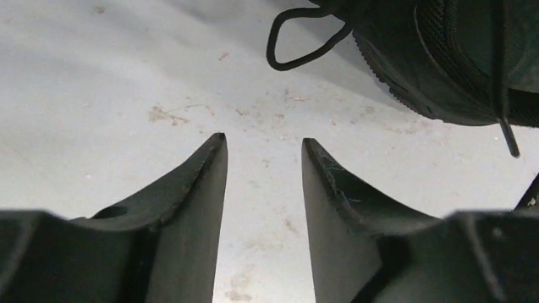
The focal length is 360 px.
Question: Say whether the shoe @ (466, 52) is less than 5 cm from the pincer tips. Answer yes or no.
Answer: No

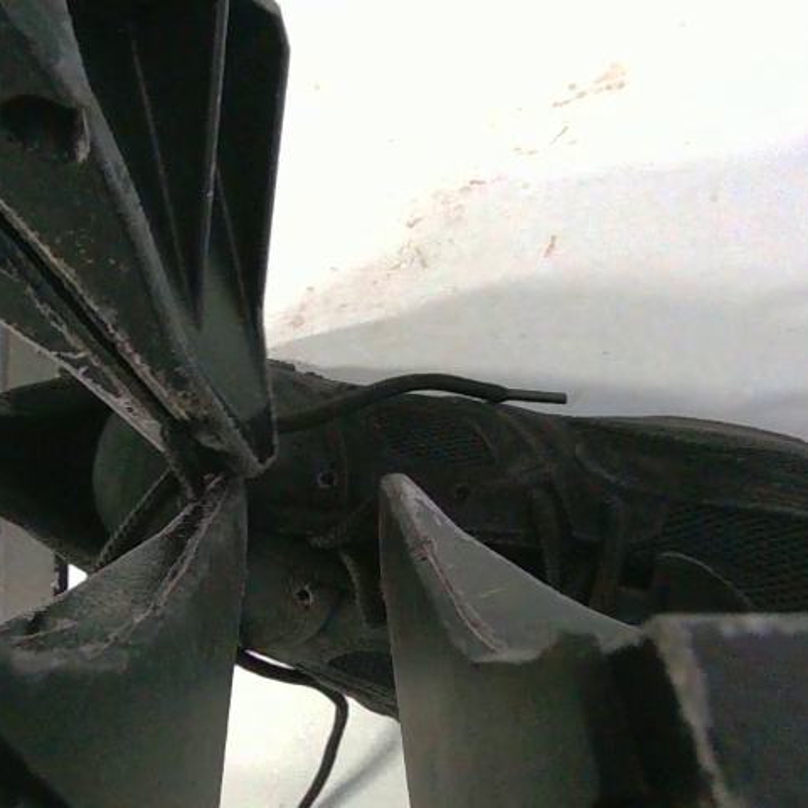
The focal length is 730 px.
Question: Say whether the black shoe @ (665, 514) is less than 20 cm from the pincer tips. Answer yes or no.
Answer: Yes

